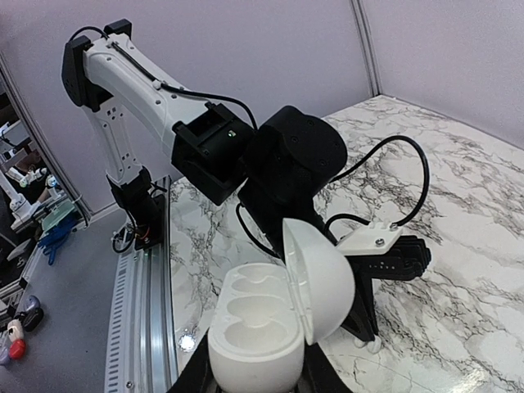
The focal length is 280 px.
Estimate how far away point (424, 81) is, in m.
0.63
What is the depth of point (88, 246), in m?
0.65
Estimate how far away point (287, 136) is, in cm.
20.7
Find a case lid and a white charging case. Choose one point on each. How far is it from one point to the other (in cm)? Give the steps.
Case lid: pixel (321, 273), depth ~ 7.5 cm
White charging case: pixel (273, 307), depth ~ 7.4 cm
Gap in the image plane ~ 1.6 cm
Depth gap = 7.5 - 7.4 = 0.1 cm
Total distance = sqrt(gap in the image plane**2 + depth gap**2) = sqrt(1.6**2 + 0.1**2) = 1.6 cm
